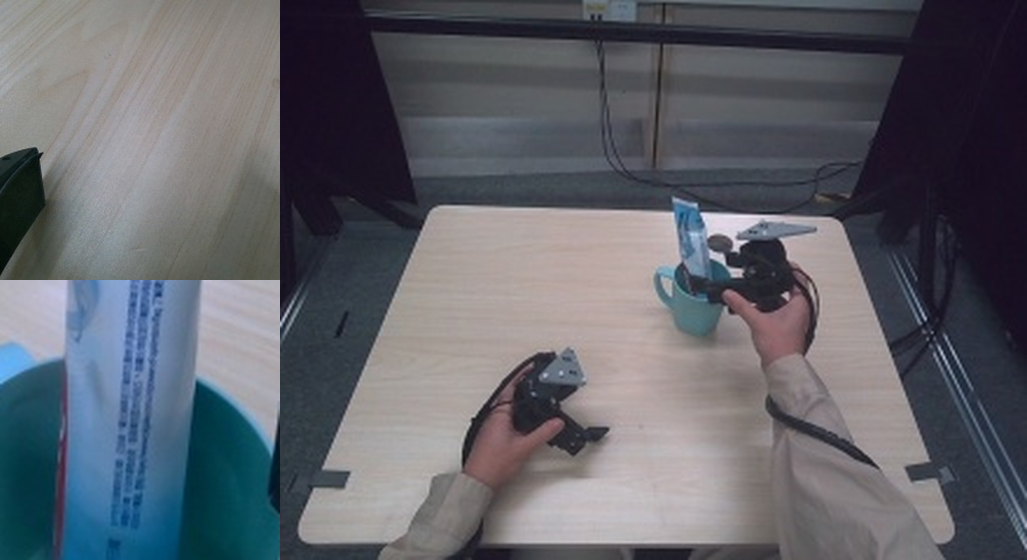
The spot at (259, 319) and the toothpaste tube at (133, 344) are 8.9 inches apart.
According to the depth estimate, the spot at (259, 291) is 13.3 inches from the camera.
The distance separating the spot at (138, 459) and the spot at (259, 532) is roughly 1.7 inches.
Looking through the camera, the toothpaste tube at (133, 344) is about 4.4 inches away.
